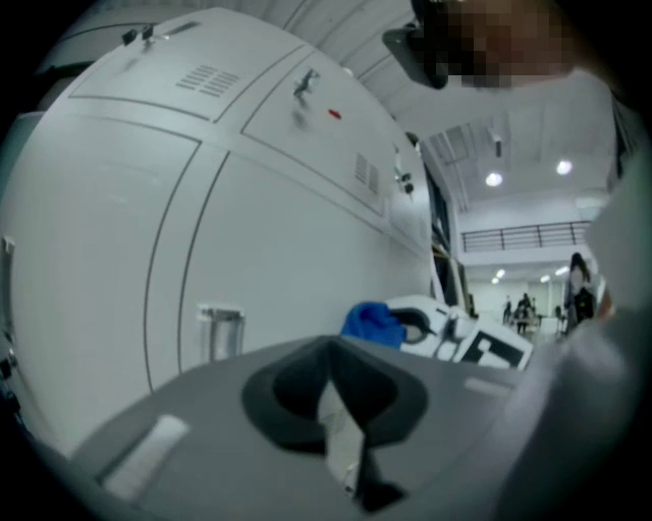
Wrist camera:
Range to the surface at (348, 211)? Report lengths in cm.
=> 22.4 centimeters
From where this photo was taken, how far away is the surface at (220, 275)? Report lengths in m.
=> 0.120 meters
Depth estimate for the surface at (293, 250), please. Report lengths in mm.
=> 166 millimeters
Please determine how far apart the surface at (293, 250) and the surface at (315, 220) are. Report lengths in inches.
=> 1.9 inches
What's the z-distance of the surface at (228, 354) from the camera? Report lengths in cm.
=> 11.6 centimeters
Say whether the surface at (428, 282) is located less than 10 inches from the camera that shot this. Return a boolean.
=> False
